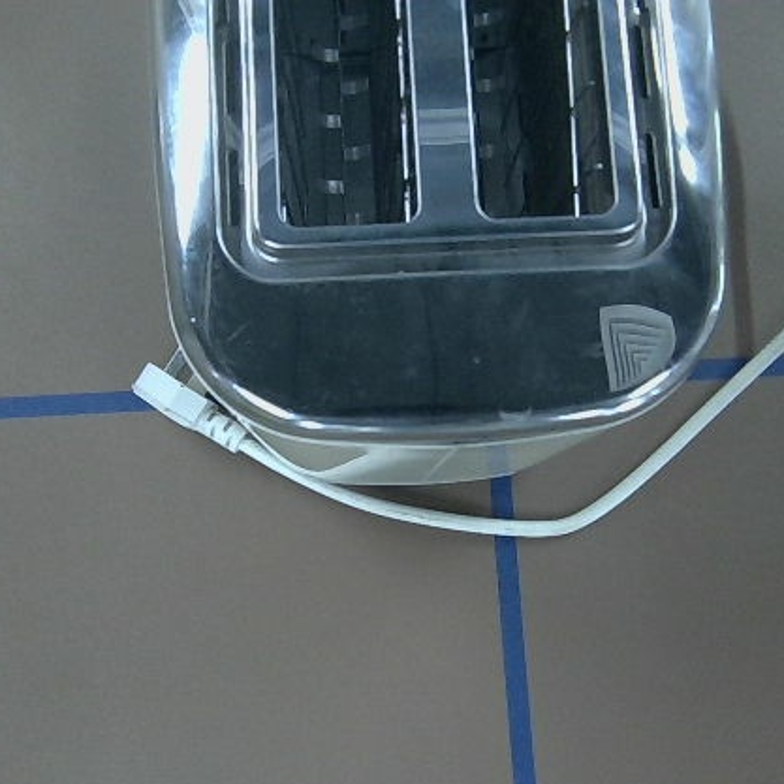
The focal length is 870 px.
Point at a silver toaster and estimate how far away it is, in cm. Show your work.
Location: (429, 209)
Opposite edges: (164, 258), (724, 258)
Size in the image = 724 - 164 = 560 px
Physical size ~ 15.0 cm
Distance = focal length * physical size / size in the image = 870 * 15.0 / 560 = 23.3 cm
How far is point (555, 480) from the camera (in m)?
0.41
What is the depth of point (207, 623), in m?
0.40
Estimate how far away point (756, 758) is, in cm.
39.5
